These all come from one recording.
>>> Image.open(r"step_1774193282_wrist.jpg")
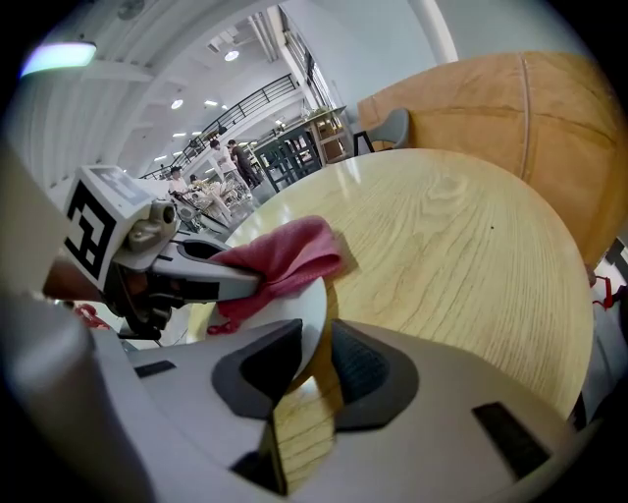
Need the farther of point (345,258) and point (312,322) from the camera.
point (345,258)

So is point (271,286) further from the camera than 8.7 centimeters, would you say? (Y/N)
Y

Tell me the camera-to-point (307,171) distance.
242.3 centimeters

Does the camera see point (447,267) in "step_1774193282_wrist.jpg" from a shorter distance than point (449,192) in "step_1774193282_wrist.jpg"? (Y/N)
Y

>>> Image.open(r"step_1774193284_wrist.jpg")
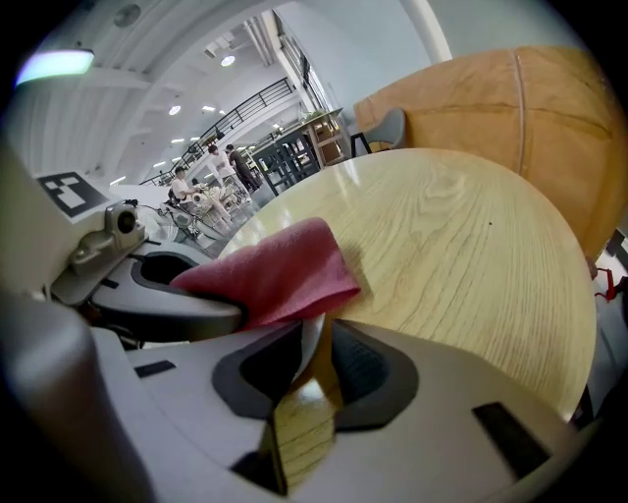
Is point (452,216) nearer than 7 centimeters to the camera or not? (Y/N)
N

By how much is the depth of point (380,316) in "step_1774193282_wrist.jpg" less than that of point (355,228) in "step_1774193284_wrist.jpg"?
8.3 centimeters

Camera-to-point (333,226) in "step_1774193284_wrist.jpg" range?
20.7 centimeters

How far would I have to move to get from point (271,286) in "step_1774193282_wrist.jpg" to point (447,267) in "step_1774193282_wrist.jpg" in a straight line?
17.0 centimeters

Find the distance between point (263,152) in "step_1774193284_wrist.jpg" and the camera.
202.4 centimeters

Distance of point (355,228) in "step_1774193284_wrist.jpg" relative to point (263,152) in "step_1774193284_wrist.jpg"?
250.3 centimeters

